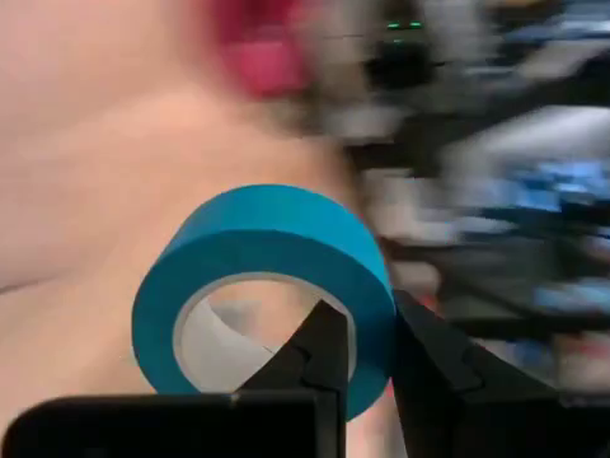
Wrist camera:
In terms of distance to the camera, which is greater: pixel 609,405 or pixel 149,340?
pixel 149,340
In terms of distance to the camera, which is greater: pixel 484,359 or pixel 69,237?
pixel 69,237
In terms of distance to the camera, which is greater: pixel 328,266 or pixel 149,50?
pixel 149,50
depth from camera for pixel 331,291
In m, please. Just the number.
0.089
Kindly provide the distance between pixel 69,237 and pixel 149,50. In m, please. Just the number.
0.181
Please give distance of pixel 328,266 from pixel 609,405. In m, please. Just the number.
0.058
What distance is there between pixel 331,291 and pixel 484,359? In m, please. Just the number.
0.034
